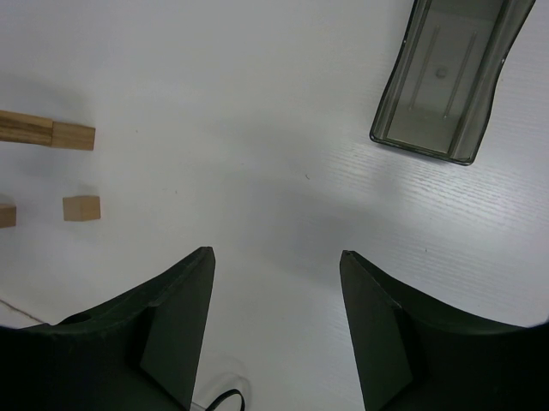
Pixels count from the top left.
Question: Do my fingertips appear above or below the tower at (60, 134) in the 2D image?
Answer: In the 2D image, the fingertips are below the tower at (60, 134).

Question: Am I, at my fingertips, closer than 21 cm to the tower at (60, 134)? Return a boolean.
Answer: False

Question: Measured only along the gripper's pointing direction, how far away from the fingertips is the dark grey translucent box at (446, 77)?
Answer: I'd say 21.0 cm.

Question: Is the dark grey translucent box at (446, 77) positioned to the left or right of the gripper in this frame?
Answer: Right!

